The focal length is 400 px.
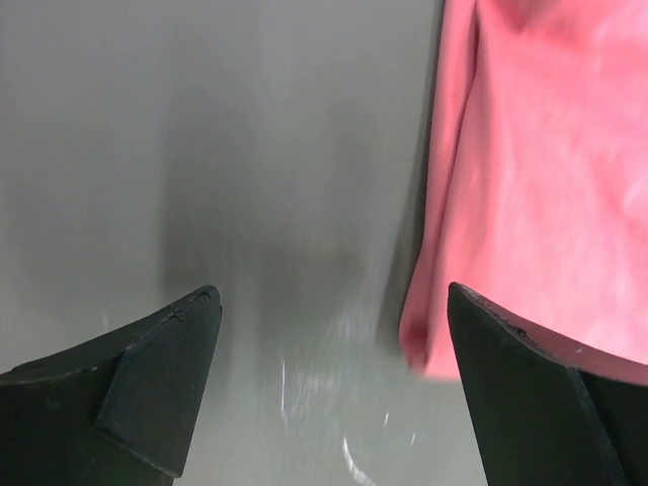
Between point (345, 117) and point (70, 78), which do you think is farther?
point (345, 117)

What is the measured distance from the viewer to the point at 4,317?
0.132m

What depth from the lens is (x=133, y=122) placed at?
0.461ft

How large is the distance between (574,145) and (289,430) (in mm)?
198

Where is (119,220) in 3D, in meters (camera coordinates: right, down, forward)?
(-0.076, -0.009, 0.143)

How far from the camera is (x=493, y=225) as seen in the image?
0.189m

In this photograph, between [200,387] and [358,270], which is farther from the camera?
[358,270]

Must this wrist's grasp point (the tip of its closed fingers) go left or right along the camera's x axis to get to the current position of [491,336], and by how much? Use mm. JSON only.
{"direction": "right", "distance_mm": 43}

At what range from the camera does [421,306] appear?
7.40 inches

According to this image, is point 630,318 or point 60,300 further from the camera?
point 630,318

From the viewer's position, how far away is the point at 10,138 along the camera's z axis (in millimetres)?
127

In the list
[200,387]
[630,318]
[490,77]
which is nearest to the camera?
[200,387]

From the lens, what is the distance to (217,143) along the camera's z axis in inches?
6.03

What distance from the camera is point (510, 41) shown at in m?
0.189

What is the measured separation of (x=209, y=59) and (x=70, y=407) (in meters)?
0.127

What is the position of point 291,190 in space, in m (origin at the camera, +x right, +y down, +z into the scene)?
(-0.016, -0.022, 0.166)

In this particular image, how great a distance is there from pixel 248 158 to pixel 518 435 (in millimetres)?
129

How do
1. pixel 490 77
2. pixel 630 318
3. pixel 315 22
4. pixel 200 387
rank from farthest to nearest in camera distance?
1. pixel 630 318
2. pixel 490 77
3. pixel 315 22
4. pixel 200 387

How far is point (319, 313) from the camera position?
0.576 ft

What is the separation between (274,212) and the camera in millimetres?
164

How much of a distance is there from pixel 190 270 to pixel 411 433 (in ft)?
0.447

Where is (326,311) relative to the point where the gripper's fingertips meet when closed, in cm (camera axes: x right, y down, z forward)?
(-0.2, 1.1, 2.7)

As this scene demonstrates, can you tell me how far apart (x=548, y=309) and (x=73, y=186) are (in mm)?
217

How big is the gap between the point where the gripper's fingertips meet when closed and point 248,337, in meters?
0.043

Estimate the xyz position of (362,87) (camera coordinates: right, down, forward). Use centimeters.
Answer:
(1.5, -6.9, 17.4)

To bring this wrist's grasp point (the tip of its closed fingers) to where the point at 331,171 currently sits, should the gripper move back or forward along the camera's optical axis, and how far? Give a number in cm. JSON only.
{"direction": "forward", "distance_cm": 2.3}

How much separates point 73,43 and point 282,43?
0.242 feet
